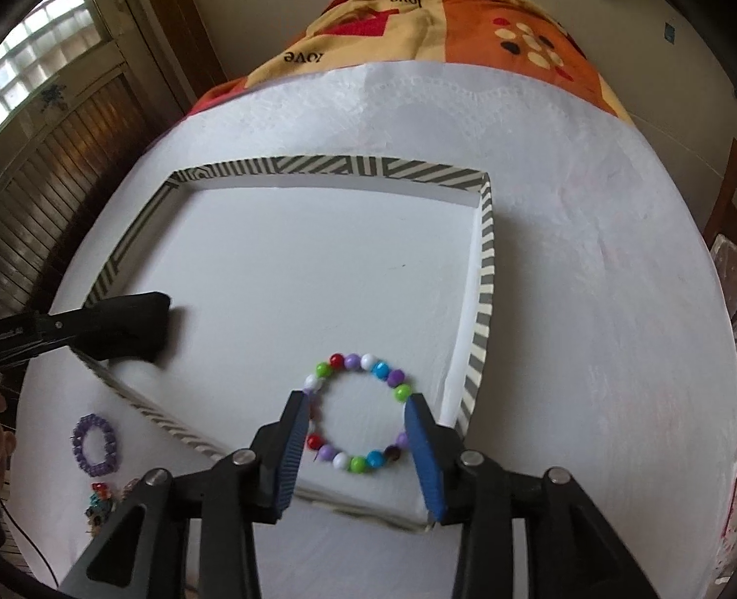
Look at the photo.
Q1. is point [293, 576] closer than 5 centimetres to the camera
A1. no

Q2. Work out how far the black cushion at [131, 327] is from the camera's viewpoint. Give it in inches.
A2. 6.9 inches

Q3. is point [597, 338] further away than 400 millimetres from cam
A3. no

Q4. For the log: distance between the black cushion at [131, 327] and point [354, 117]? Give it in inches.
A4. 10.6 inches

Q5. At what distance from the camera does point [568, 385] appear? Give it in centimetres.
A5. 14.8 centimetres

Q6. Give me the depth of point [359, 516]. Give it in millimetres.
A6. 102 millimetres

